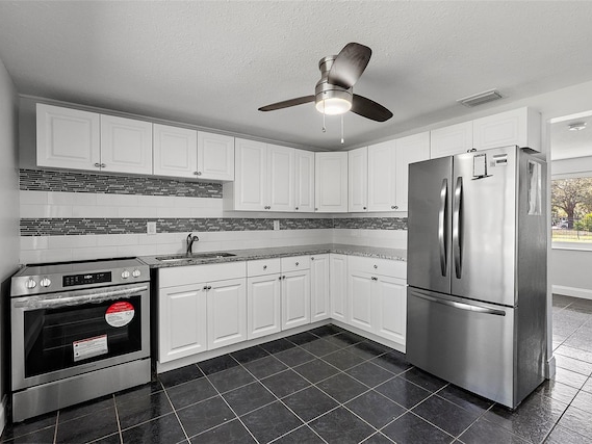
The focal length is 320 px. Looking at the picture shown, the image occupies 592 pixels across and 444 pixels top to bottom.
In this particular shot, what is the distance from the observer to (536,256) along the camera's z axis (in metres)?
2.37

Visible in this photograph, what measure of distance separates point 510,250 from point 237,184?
2553 mm

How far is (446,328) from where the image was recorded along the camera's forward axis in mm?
2492

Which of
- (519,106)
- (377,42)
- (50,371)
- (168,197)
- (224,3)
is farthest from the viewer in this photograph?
(168,197)

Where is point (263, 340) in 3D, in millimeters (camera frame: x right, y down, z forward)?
(-333, 1239, 3350)

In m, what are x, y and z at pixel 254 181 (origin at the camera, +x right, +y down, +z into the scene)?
(-0.46, -0.45, 3.59)

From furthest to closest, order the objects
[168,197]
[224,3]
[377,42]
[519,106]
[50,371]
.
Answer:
[168,197]
[519,106]
[50,371]
[377,42]
[224,3]

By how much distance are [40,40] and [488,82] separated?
296cm

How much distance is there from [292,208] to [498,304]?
235cm

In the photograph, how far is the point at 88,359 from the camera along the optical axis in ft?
7.73

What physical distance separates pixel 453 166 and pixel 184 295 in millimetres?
2474

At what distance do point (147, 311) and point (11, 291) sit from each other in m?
0.85

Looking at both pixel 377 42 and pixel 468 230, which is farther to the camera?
pixel 468 230

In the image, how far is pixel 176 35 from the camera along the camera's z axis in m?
1.81

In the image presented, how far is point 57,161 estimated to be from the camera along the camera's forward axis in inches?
101

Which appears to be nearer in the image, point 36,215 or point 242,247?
point 36,215

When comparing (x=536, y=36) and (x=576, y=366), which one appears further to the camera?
(x=576, y=366)

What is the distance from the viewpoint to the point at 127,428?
202cm

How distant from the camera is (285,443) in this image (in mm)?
1871

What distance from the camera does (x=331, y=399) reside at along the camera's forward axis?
2.30 meters

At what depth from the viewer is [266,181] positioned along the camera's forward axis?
12.1 ft

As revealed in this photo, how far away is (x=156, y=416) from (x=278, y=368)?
1008 mm

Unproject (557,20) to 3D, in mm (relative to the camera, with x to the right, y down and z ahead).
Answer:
(1357, -1048, 1625)
